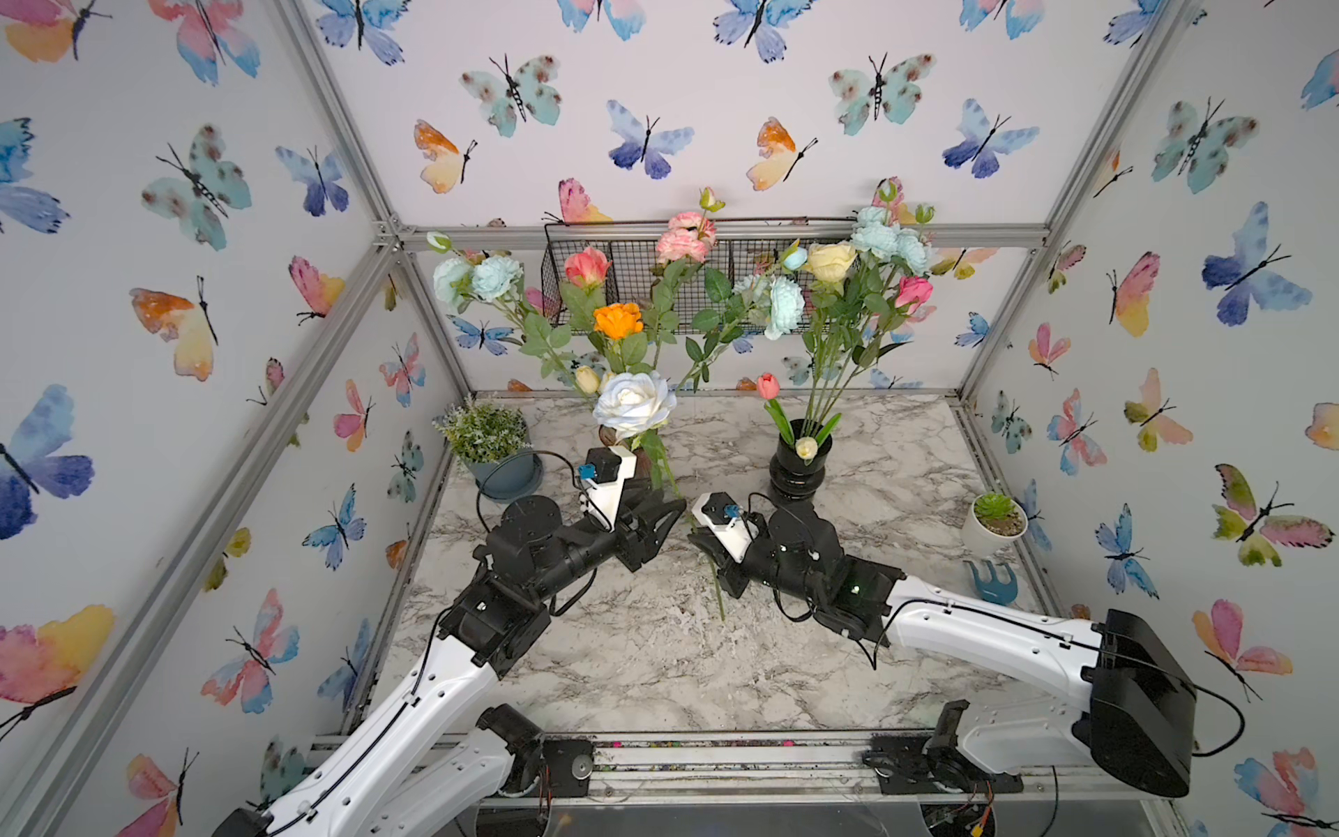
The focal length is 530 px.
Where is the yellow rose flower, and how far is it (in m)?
(828, 264), 0.785 m
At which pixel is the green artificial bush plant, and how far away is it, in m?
(482, 432), 0.933 m
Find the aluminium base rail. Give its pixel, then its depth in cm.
(639, 768), 76.3 cm
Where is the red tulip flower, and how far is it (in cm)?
(768, 386), 82.3 cm
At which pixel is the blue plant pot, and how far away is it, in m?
(504, 484), 1.017 m
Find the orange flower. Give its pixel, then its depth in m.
(616, 321), 0.814 m
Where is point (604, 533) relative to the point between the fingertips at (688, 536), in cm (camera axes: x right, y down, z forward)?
-9.4, -3.0, -15.3
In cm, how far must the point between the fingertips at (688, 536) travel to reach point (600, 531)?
18.6
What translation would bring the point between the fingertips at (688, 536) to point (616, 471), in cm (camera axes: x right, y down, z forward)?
-7.7, -10.1, -17.6
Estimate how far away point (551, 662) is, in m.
0.851
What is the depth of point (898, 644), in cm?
55.6
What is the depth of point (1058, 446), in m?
0.957
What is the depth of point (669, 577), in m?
0.941
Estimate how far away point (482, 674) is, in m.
0.484
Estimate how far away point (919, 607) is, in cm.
53.3
